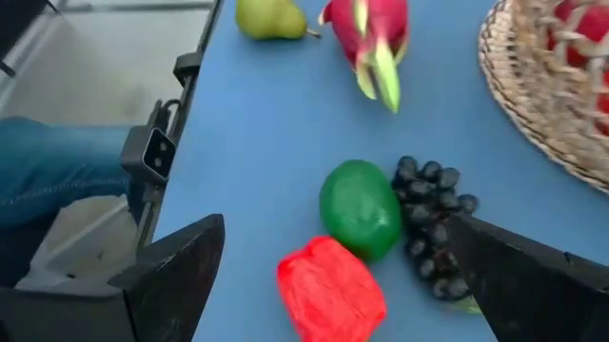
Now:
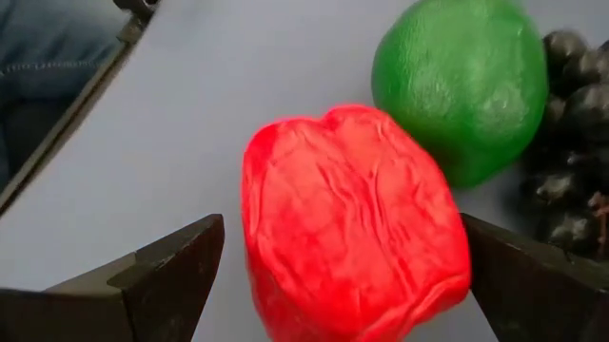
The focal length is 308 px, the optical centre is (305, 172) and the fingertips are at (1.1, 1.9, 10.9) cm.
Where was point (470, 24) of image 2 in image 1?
[357, 185]
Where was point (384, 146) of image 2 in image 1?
[338, 260]
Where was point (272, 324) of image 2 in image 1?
out of view
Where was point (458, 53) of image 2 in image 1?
[357, 203]
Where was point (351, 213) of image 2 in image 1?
[334, 296]
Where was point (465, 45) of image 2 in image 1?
[358, 197]
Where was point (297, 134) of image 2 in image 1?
[301, 265]
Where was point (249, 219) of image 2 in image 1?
[293, 312]
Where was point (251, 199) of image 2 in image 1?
[290, 302]
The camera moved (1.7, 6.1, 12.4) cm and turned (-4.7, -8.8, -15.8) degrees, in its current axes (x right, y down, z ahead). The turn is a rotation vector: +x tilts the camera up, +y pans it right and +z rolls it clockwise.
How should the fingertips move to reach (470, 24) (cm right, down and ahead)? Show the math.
Same point in image 1: (357, 185)
Lens distortion: small
Without the rotation = (357, 185) rotated by (4.7, 8.8, 15.8) degrees = (404, 181)
Parallax in y = 181 − 24 = 157 px
Pixels from centre = 181 − 172 = 9 px
Depth = (focal length × move down − pixels from centre × move ahead) / parallax = (308 × 6.1 − 9 × 12.4) / 157 = (1878.8 − 111.6) / 157 = 1767.2 / 157 = 11.3 cm
Right of the camera = (x − centre x) × depth / focal length = (470 − 305) × 11.3 / 308 = 6.1 cm
Down from the camera = (y − centre y) × depth / focal length = (24 − 172) × 11.3 / 308 = -5.4 cm
From the fingertips = (right, down, depth) − fingertips = (6.1, -5.4, 11.3) − (1.1, 1.9, 10.9) = (5.0, -7.3, 0.4) cm
Would the fingertips close on that exact spot? no
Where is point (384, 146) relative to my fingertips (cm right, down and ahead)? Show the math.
Same point in image 1: (338, 260)
Lens distortion: small
Without the rotation = (338, 260) rotated by (4.7, 8.8, 15.8) degrees = (363, 247)
Parallax in y = 247 − 146 = 101 px
Pixels from centre = 247 − 172 = 75 px
Depth = (focal length × move down − pixels from centre × move ahead) / parallax = (308 × 6.1 − 75 × 12.4) / 101 = (1878.8 − 930) / 101 = 948.8 / 101 = 9.4 cm
Right of the camera = (x − centre x) × depth / focal length = (384 − 305) × 9.4 / 308 = 2.4 cm
Down from the camera = (y − centre y) × depth / focal length = (146 − 172) × 9.4 / 308 = -0.8 cm
From the fingertips = (right, down, depth) − fingertips = (2.4, -0.8, 9.4) − (1.1, 1.9, 10.9) = (1.3, -2.7, -1.5) cm
Would the fingertips close on that exact spot? no
